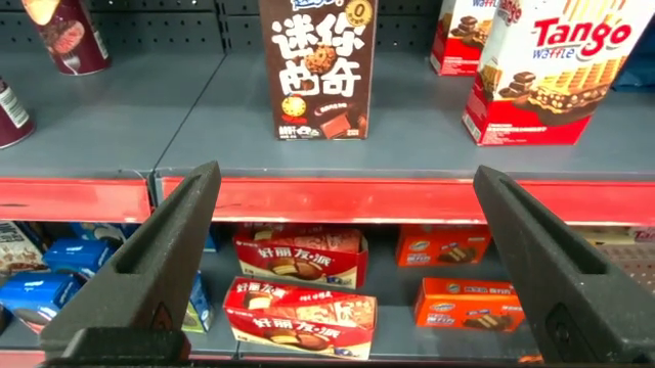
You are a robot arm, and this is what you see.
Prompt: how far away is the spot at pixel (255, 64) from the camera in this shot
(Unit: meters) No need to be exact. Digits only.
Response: 0.45

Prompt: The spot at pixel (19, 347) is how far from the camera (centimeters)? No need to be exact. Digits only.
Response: 55

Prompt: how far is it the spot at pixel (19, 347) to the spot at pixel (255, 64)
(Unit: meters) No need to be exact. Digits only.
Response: 0.60

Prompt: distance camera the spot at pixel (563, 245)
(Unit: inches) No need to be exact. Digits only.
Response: 3

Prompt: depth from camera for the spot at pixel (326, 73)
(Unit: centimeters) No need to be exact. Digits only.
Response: 26

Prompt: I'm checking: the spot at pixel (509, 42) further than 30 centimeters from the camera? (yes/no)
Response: no

